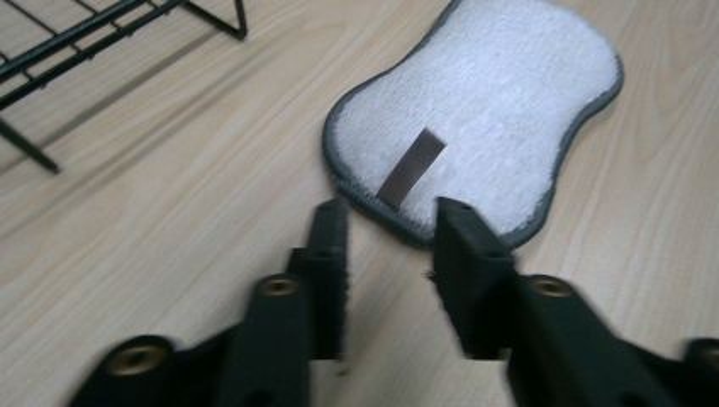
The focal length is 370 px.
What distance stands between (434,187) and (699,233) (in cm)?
12.2

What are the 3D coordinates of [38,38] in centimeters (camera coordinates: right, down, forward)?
(-16.1, -8.3, 18.3)

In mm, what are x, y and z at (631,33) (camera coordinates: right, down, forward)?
(168, -106, 226)

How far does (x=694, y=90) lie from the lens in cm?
20.5

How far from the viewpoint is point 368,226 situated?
0.486 ft

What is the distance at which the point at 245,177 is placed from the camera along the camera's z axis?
15.4 centimetres

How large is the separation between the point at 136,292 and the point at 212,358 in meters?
0.08

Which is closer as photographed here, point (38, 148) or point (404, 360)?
point (404, 360)

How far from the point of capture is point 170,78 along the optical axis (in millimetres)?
177

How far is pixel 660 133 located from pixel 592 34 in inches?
2.43

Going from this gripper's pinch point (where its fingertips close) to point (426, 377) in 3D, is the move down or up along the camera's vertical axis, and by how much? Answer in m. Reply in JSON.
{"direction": "down", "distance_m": 0.051}

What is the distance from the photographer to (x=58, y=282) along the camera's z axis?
128mm

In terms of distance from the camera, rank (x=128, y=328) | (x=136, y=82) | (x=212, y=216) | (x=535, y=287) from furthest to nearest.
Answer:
(x=136, y=82) > (x=212, y=216) > (x=128, y=328) > (x=535, y=287)

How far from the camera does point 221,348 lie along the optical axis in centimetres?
6.4

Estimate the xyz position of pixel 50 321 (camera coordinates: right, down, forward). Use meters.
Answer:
(-0.103, 0.039, 0.122)

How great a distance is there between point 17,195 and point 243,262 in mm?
93

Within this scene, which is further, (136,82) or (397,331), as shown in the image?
(136,82)

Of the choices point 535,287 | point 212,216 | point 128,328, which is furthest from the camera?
point 212,216

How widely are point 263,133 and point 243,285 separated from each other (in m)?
0.07

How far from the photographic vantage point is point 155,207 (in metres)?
0.14

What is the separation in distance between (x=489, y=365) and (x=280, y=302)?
0.308 feet

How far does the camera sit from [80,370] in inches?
4.56

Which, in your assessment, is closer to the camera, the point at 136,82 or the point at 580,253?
the point at 580,253

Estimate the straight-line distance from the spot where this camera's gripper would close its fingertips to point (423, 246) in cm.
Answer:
3.5

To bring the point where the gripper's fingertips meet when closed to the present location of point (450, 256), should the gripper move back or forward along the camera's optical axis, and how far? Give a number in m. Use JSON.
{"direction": "back", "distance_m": 0.027}

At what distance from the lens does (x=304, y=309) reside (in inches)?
2.49

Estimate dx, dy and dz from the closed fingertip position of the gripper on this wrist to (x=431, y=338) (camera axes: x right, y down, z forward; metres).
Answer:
(0.016, 0.040, 0.016)
